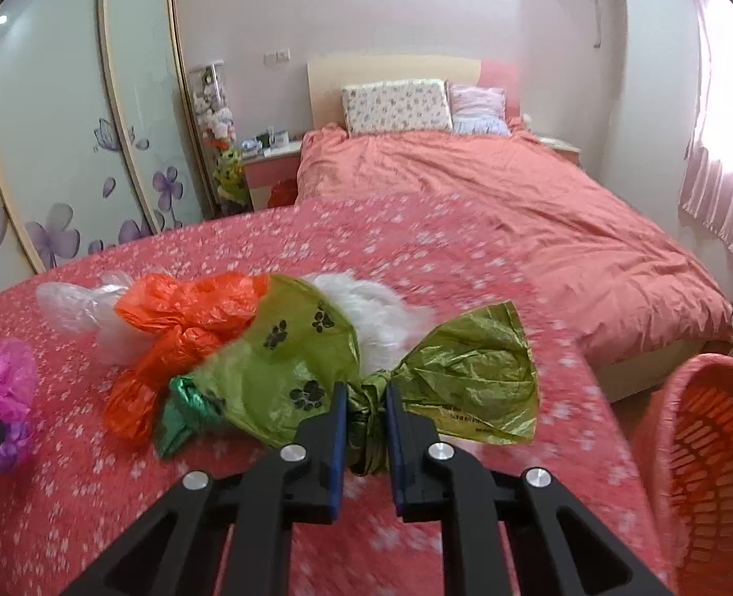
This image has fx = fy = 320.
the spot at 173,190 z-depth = 167.9 cm
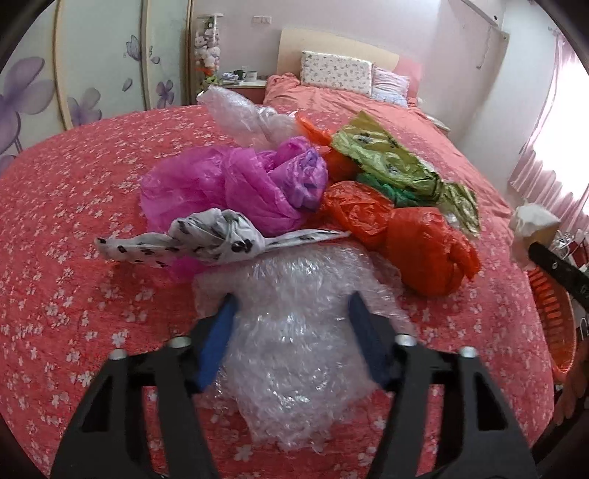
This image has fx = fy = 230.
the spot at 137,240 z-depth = 10.6 cm
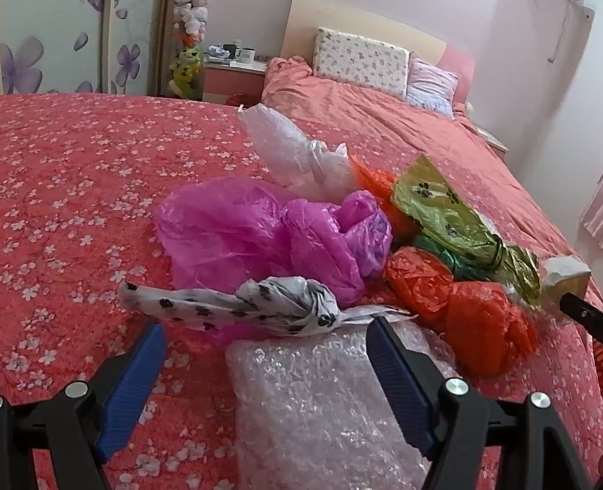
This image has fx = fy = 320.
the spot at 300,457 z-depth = 10.7 cm
